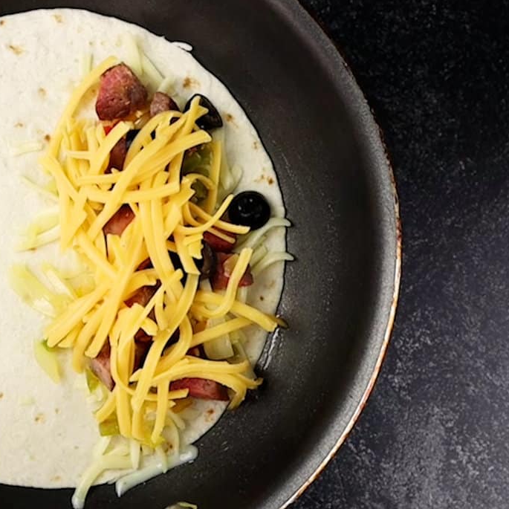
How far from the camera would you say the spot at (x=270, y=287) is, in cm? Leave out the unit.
57.3

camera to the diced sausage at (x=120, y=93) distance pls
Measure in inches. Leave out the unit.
21.8

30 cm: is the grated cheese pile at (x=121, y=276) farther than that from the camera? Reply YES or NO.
YES.

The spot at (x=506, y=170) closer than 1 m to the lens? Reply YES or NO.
YES.

